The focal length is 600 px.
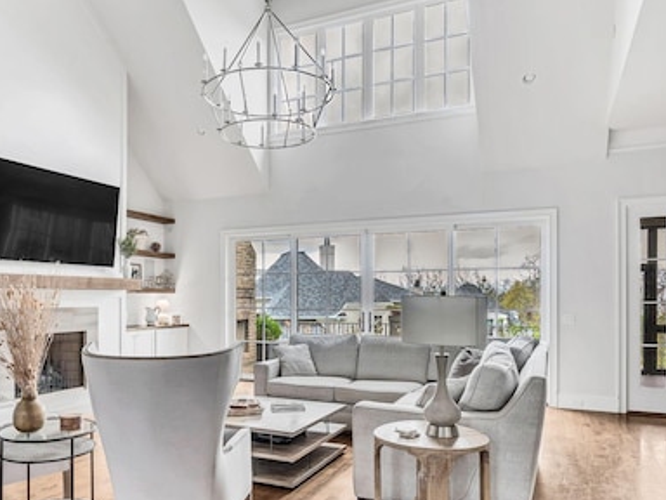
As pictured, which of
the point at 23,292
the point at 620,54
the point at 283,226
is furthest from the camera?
the point at 283,226

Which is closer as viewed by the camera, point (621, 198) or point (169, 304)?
point (621, 198)

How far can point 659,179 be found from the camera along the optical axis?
651 cm

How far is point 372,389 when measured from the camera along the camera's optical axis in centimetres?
536

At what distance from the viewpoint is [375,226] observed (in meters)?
7.60

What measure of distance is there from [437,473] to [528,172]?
4.89 metres

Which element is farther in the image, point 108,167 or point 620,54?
point 108,167

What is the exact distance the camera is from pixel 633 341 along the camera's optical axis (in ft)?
21.3

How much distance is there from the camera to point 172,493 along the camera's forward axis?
97.3 inches

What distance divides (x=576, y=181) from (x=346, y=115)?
9.43ft

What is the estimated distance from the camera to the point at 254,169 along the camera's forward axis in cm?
780

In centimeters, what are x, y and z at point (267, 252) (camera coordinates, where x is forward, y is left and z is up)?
(832, 92, -4)

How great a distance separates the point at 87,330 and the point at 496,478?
4891 millimetres

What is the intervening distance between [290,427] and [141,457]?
1.51 meters

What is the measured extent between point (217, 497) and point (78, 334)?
4.45 m

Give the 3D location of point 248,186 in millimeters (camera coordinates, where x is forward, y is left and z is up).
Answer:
(8102, 1155, 846)

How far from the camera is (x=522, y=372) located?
148 inches

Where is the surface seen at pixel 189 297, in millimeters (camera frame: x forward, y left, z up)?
(8558, 2103, -700)

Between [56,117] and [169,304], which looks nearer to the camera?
[56,117]

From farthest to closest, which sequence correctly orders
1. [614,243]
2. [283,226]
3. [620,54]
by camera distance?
[283,226] > [614,243] > [620,54]

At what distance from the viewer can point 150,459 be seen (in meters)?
2.42

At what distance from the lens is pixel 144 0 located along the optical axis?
638 cm

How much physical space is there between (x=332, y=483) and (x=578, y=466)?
1881 millimetres
